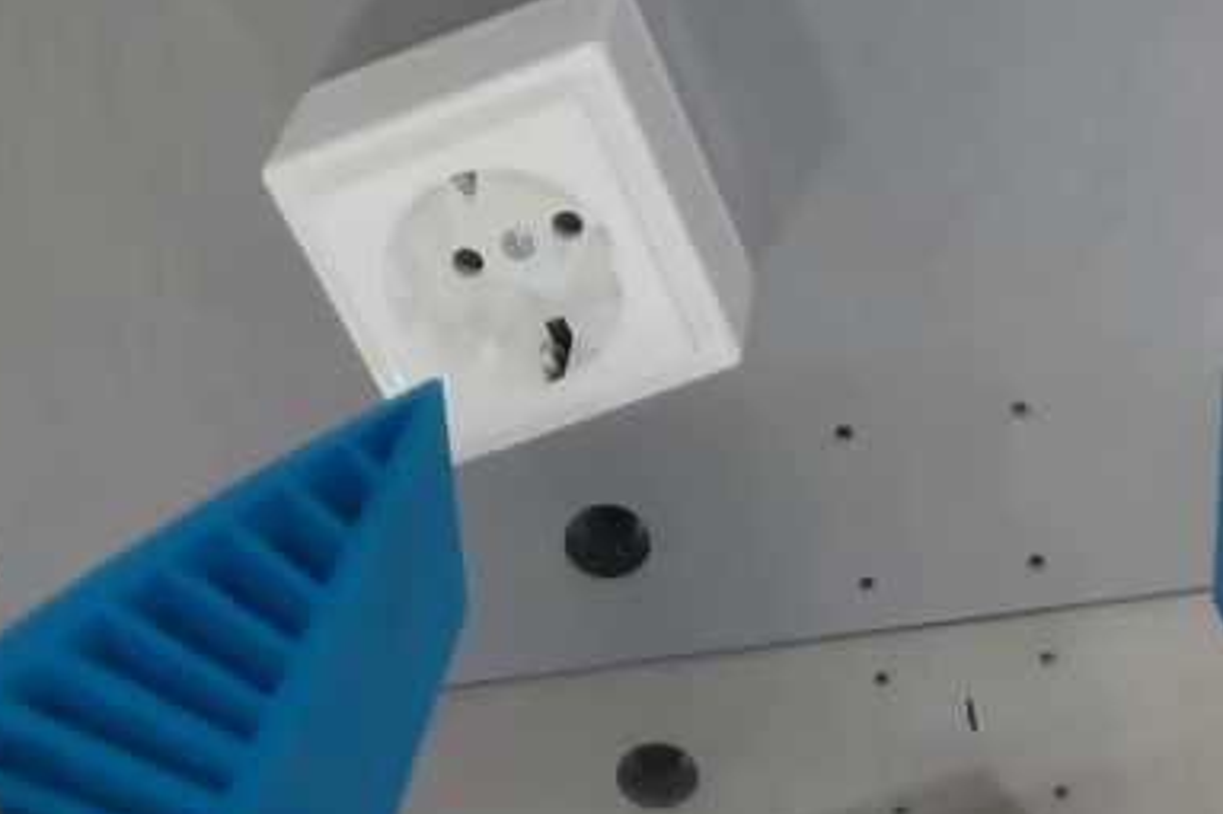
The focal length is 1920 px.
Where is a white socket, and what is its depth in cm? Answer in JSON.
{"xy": [496, 199], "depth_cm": 32.9}
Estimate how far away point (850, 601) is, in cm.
41.1
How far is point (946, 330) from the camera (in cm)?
38.3
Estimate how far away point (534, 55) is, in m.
0.319
